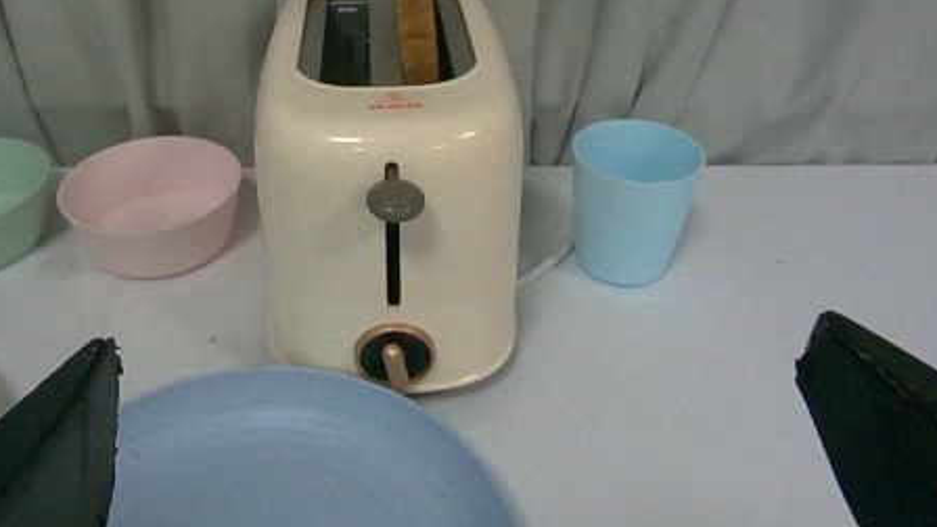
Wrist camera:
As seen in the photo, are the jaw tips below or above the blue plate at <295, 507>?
Above.
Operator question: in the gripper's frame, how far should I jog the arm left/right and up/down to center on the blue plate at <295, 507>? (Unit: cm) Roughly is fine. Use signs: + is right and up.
[-4, -25]
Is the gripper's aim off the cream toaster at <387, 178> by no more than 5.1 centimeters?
No.
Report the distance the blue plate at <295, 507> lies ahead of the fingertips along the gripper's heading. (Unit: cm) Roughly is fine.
17
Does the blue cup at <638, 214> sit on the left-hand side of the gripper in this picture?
No.
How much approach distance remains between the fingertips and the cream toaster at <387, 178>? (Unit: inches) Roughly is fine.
9
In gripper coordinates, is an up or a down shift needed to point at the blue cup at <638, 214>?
down
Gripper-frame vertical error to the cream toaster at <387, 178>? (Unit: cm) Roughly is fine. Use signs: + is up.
-12
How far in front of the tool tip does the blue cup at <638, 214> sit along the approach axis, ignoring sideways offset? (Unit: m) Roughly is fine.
0.32
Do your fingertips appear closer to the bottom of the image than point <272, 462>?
No.
